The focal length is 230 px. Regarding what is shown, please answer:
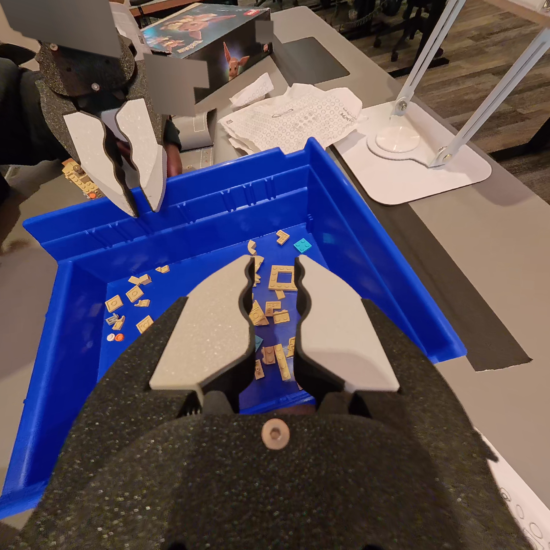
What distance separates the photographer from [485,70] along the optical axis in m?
1.986

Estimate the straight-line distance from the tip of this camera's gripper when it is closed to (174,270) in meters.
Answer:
0.187

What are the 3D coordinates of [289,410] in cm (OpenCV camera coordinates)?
(1.1, 10.4, 17.7)

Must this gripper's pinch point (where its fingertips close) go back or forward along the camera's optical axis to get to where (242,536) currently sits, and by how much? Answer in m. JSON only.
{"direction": "back", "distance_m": 0.107}

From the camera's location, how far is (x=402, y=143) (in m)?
0.340

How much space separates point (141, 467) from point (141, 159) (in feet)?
0.727

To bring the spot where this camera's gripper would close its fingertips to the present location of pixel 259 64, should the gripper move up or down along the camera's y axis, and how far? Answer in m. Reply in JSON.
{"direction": "up", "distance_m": 0.504}

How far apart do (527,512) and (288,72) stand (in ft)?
2.373

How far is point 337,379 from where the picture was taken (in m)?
0.065

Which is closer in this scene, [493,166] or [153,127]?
[153,127]

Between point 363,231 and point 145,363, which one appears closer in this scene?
point 145,363

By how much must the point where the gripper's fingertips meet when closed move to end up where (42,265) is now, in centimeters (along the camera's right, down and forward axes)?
(-32.2, -0.3, 17.5)

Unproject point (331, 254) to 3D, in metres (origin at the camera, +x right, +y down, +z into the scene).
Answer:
(0.059, -0.022, 0.241)

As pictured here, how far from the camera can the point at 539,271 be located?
9.27 inches

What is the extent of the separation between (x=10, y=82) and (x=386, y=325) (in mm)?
564

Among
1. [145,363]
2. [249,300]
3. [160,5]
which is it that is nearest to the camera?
[145,363]

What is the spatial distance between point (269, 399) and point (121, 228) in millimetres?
222

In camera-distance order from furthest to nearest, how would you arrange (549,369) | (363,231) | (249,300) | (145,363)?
(549,369) → (363,231) → (249,300) → (145,363)

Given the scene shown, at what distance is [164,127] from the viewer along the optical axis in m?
0.203

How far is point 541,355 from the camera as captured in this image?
0.652ft

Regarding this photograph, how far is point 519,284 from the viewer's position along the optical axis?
0.759ft

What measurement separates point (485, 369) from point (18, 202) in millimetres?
687

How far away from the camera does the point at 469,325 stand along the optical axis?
218 millimetres

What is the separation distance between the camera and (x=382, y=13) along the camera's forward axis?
272.4cm

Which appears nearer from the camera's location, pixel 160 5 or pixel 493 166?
pixel 493 166

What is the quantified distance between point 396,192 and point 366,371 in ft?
1.007

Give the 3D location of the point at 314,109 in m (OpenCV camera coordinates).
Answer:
(0.058, -0.246, 0.342)
